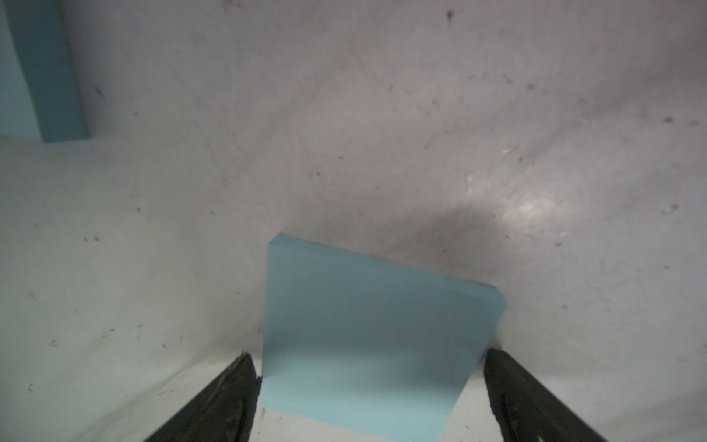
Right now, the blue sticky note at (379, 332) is 17 mm from the gripper tips.
